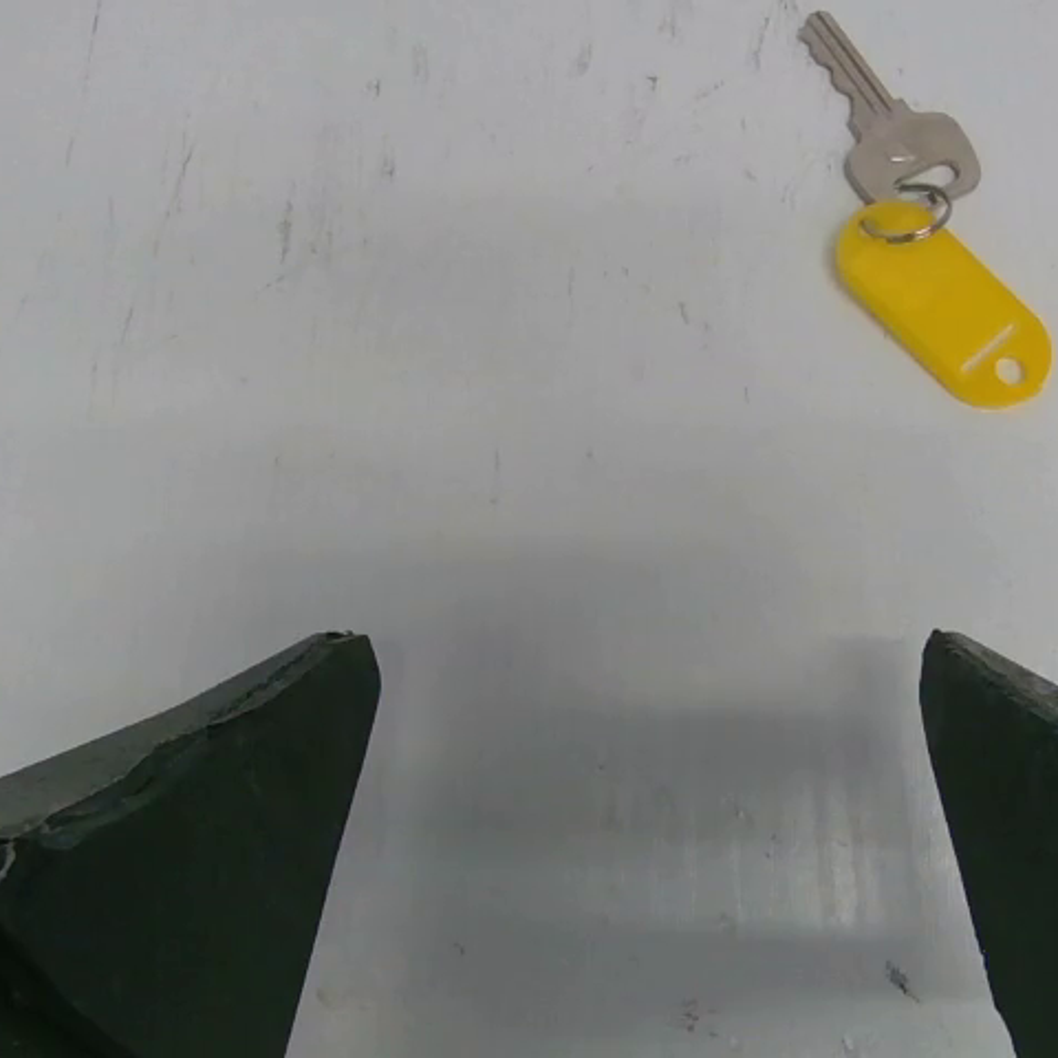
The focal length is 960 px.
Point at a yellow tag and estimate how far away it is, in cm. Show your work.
Position in the image: (970, 331)
Opposite edges: (903, 346), (984, 265)
Span in pixels = sqrt((984 - 903)^2 + (346 - 265)^2) = 115 px
Real span: about 2.2 cm
Depth = focal length * real span / span in pixels = 960 * 2.2 / 115 = 18.4 cm
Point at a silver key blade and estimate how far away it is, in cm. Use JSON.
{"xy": [827, 45], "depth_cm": 20.8}
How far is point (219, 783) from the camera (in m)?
0.099
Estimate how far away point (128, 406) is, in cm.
20.2
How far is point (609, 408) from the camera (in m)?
0.190
